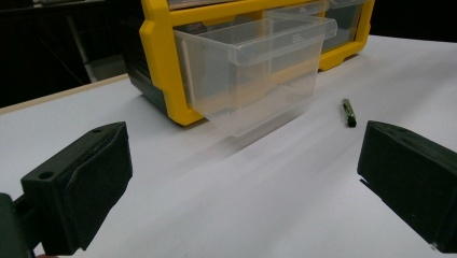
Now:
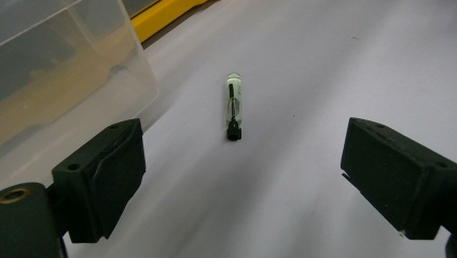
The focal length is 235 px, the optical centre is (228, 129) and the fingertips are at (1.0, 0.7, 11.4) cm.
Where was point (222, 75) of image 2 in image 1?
[336, 102]
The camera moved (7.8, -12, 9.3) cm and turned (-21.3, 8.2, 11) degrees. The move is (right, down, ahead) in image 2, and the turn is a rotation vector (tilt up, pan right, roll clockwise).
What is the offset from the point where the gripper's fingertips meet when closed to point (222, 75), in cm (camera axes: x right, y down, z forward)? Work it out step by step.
Match in image 1: (336, 102)
Lens distortion: small
Corrected for the turn = (336, 102) rotated by (21.3, -8.2, -11) degrees = (293, -10)
Shift in y = -10 - 75 = -85 px
Pixels from centre = -10 - 129 = -139 px
Depth = (focal length * move down - pixels from centre * move ahead) / shift = (235 * (-12) - (-139) * 9.3) / (-85) = (-2820 - (-1292.7)) / (-85) = -1527.3 / (-85) = 18.0 cm
Right of the camera = (x - centre x) * depth / focal length = (222 - 228) * 18.0 / 235 = -0.5 cm
Down from the camera = (y - centre y) * depth / focal length = (75 - 129) * 18.0 / 235 = -4.1 cm
Offset = (right, down, depth) - fingertips = (-0.5, -4.1, 18.0) - (1.0, 0.7, 11.4) = (-1.5, -4.8, 6.6) cm
Between the fingers? no
